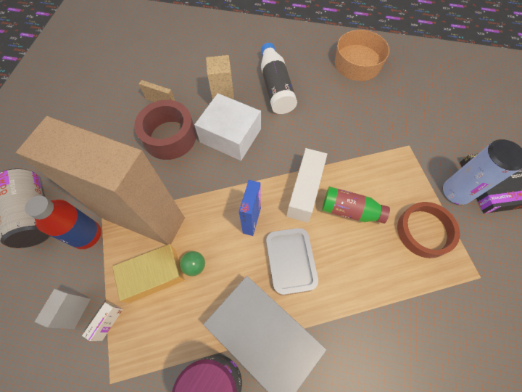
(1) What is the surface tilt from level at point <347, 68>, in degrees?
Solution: Around 86 degrees.
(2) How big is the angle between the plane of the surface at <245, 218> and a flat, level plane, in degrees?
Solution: Around 90 degrees.
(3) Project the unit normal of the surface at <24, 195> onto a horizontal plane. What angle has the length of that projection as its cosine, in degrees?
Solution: Around 49 degrees.
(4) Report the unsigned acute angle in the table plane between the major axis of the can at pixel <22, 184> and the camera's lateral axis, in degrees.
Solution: Around 64 degrees.
